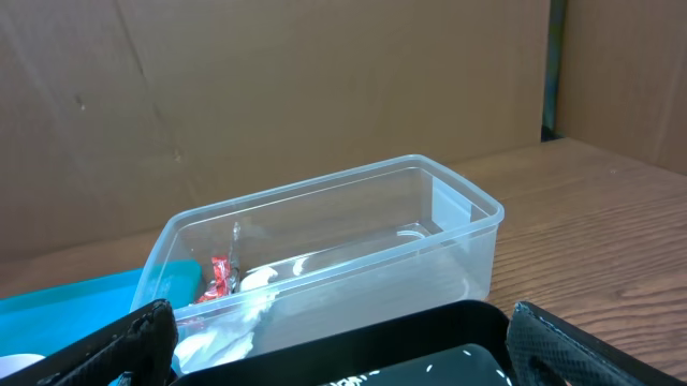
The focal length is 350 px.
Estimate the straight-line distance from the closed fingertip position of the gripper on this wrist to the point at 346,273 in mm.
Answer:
173

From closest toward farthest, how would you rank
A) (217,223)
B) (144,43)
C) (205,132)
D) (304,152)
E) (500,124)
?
(217,223) < (144,43) < (205,132) < (304,152) < (500,124)

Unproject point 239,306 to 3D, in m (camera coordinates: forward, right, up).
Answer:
(0.254, -0.074, -0.084)

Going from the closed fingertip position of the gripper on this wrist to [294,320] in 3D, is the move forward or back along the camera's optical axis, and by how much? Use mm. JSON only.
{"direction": "forward", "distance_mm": 183}

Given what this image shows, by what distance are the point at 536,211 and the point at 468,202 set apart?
0.567 ft

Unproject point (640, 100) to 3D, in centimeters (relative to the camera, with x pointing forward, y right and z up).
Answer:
(51.9, 45.2, 13.8)

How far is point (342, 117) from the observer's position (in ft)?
1.937

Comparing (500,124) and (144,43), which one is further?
(500,124)

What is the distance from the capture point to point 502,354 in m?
0.270

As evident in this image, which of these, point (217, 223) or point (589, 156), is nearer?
point (217, 223)

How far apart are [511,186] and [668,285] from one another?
243 mm

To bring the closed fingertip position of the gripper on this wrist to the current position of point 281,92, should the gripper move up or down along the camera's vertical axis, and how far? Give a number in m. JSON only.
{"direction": "up", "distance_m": 0.193}

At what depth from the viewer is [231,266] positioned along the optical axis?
15.46 inches

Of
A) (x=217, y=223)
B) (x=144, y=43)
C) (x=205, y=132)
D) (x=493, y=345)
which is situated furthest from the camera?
(x=205, y=132)

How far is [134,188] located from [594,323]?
0.639 metres

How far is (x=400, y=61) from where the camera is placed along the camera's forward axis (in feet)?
1.869

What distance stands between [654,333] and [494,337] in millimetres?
128

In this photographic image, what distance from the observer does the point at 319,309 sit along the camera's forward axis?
279mm

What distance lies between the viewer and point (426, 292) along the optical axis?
301mm

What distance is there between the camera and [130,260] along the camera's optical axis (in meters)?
0.528

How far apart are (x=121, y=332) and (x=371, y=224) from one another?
402 mm

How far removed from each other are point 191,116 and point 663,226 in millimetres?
642

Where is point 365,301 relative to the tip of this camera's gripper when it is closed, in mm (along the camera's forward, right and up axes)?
(193, 21, -56)

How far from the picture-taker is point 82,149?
1.767 feet

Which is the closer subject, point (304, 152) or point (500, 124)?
point (304, 152)

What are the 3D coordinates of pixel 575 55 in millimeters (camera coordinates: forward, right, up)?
(604, 412, 239)

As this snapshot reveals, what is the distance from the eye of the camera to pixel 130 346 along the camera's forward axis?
0.246ft
